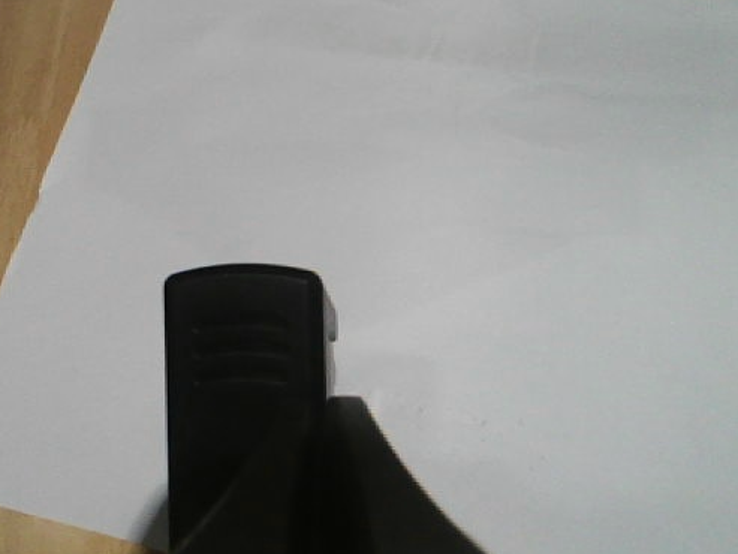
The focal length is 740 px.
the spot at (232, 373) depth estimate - 5.6 inches
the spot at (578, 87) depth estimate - 10.2 inches
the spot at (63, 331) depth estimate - 9.6 inches
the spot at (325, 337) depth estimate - 6.0 inches
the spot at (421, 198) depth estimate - 9.8 inches
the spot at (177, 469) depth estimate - 5.7 inches
